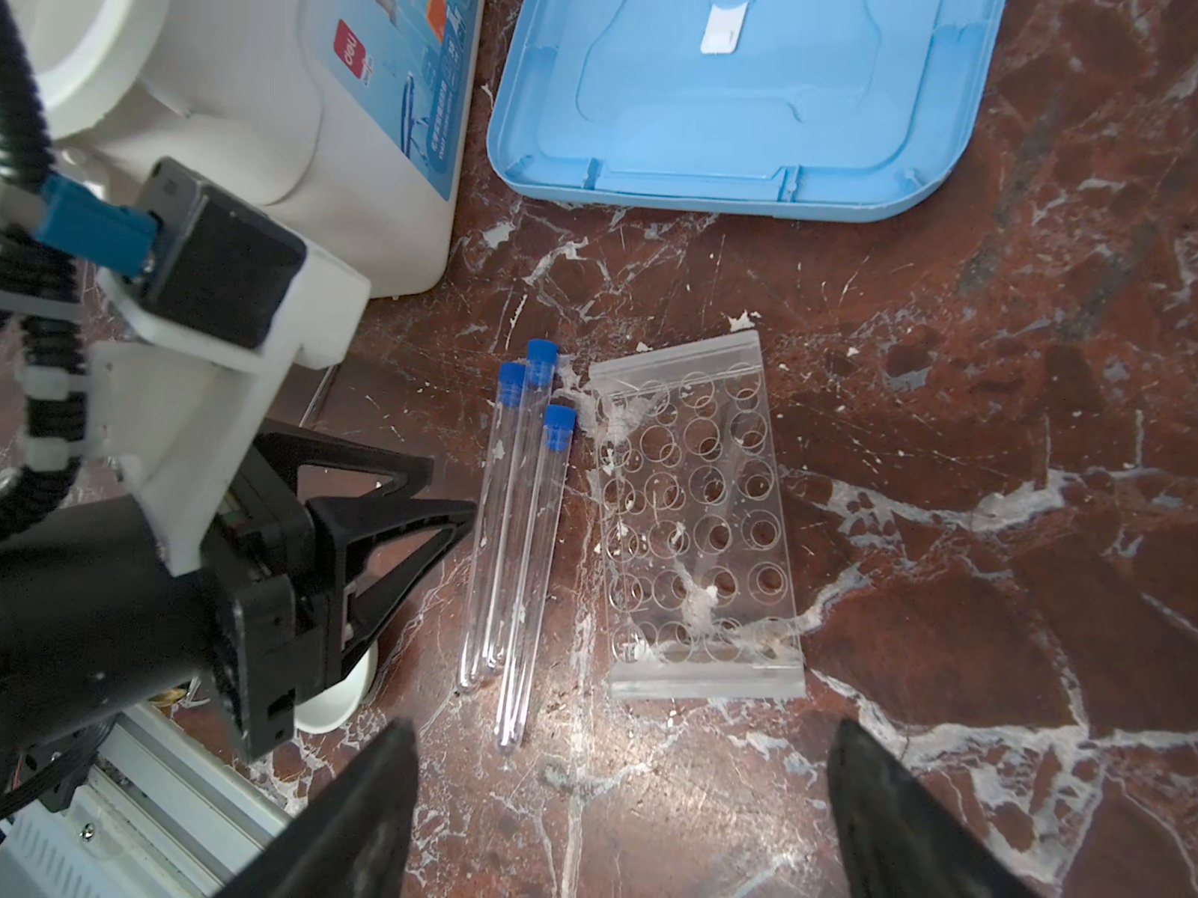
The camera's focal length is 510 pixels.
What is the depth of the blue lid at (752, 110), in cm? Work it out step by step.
Actual span ≈ 24.6 cm
Edges: (494, 110), (976, 110)
Apparent span = 976 - 494 = 482 px
Depth = focal length * actual span / apparent span = 510 * 24.6 / 482 = 26.0 cm
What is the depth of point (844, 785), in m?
0.086
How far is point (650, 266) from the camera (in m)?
0.268
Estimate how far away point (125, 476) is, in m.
0.138
